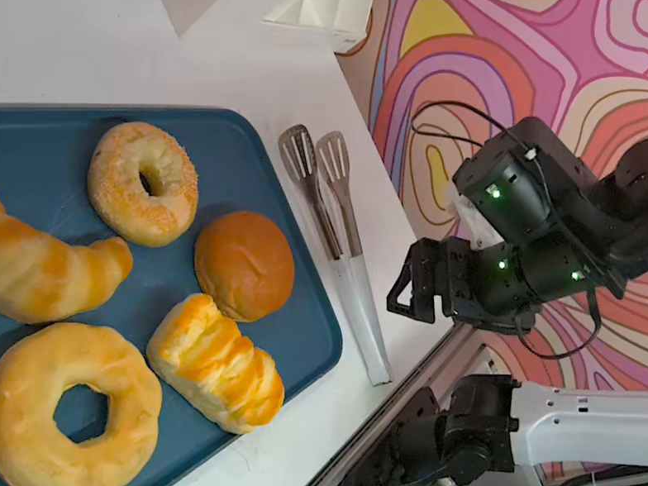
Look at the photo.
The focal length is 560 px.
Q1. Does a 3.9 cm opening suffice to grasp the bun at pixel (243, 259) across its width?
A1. No.

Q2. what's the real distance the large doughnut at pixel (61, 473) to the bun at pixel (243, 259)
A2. About 20.3 cm.

